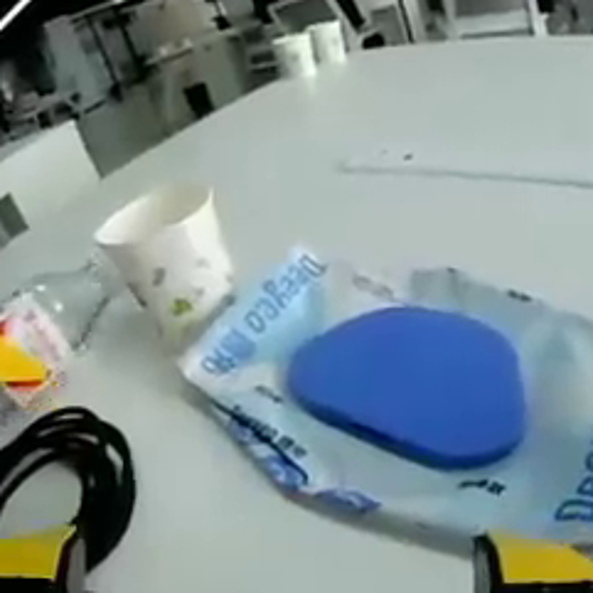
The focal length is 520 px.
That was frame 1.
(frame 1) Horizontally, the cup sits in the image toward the left.
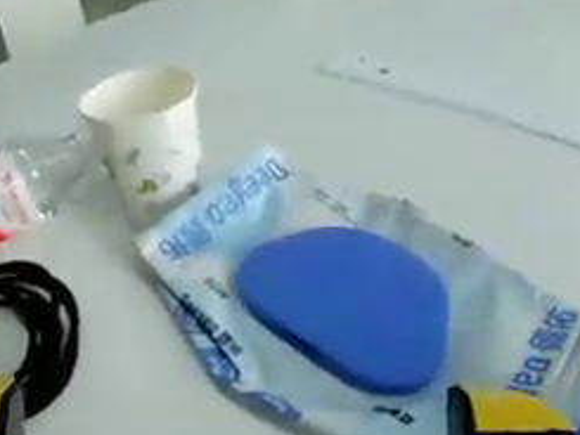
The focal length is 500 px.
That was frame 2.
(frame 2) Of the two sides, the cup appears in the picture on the left.
